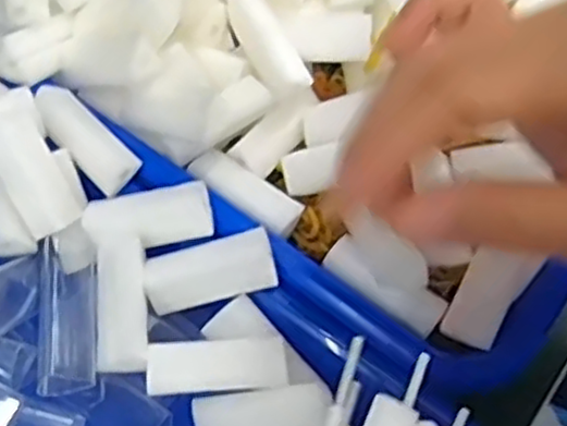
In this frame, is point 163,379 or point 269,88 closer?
point 163,379

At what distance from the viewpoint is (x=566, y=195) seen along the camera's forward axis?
7.93 inches

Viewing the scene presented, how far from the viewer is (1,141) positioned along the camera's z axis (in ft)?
0.836

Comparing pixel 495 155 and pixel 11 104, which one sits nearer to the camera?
pixel 495 155

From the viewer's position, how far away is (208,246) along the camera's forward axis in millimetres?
270

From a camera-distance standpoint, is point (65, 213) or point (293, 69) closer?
point (65, 213)

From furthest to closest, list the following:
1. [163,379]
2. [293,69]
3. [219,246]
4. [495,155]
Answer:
[293,69] > [219,246] > [163,379] > [495,155]

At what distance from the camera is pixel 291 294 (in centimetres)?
26.9

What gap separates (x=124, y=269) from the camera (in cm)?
26.3

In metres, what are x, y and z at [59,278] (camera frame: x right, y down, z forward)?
(-0.081, 0.024, 0.269)

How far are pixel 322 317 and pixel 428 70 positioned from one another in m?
0.105

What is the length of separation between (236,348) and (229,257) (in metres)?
0.035

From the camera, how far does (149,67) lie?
0.278 meters

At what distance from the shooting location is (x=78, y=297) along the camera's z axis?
0.269m

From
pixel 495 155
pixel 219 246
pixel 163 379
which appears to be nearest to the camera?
pixel 495 155

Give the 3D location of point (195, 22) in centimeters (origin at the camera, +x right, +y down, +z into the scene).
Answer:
(-3.5, -7.5, 29.9)

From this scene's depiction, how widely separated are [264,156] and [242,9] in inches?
2.28

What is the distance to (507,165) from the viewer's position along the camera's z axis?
198mm

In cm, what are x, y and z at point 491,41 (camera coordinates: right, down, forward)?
(5.1, -4.2, 19.3)

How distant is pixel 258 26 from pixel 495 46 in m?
0.128

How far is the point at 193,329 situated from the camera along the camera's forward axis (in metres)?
0.269

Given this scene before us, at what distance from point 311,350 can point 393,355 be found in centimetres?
2.8

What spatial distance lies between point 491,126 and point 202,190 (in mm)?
113
